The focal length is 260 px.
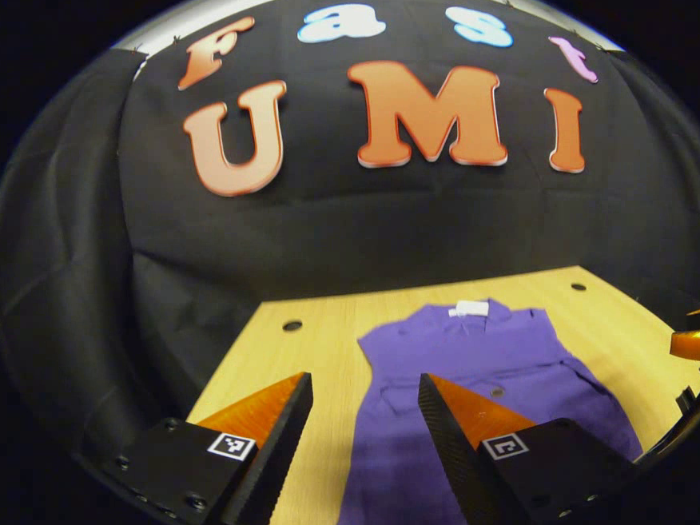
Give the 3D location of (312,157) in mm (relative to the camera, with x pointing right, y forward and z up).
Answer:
(-89, 539, 273)

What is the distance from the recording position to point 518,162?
0.499m

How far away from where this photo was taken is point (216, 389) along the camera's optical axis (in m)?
0.464

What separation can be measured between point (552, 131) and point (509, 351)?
2.073 feet

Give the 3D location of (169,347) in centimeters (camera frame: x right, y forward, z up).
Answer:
(-72.0, 76.9, -36.1)

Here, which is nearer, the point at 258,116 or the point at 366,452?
the point at 366,452

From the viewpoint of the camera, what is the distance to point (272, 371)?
519mm

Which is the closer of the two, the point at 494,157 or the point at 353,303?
the point at 494,157

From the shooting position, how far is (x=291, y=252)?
660 millimetres

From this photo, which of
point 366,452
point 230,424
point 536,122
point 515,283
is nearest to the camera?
point 230,424

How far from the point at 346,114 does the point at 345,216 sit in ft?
0.922

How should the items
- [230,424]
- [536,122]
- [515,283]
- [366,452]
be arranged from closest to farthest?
1. [230,424]
2. [366,452]
3. [536,122]
4. [515,283]

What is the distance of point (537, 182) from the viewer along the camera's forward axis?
0.519 metres

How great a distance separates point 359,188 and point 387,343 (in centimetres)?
40.3

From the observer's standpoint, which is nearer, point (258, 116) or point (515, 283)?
point (258, 116)

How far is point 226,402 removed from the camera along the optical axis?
0.421 m

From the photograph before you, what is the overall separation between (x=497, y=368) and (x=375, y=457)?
0.271 meters

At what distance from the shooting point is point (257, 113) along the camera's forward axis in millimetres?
466

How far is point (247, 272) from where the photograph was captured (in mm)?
686

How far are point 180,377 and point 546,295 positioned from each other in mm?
1339

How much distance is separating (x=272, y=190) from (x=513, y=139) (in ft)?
1.994

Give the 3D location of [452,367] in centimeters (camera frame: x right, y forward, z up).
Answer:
(18.8, 40.7, -21.8)

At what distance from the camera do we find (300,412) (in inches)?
4.26
